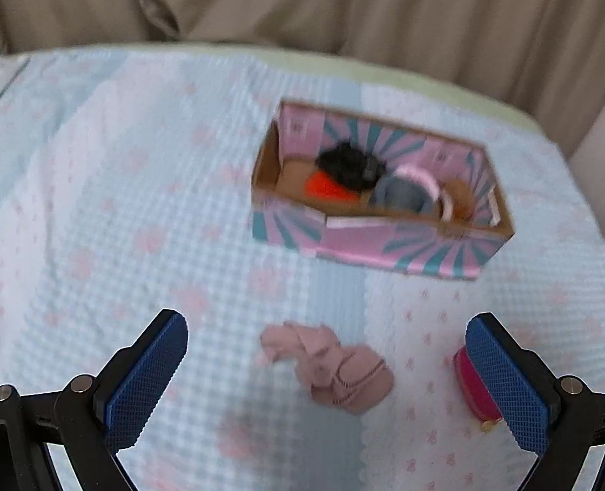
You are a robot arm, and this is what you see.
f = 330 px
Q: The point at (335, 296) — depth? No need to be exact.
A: 394 millimetres.
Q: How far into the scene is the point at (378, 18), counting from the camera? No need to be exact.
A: 670 millimetres.
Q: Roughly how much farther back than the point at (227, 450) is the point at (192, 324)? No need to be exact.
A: 72 millimetres.
